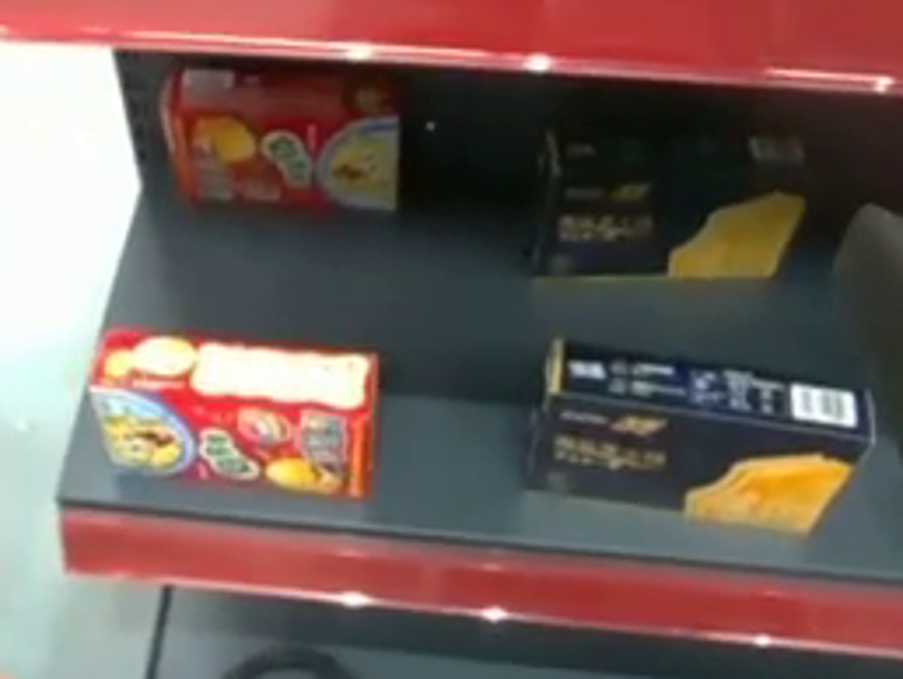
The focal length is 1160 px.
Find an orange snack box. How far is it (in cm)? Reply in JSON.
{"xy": [281, 134], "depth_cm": 81.4}
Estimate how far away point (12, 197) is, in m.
1.61
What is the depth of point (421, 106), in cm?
81.5
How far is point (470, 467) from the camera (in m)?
0.75
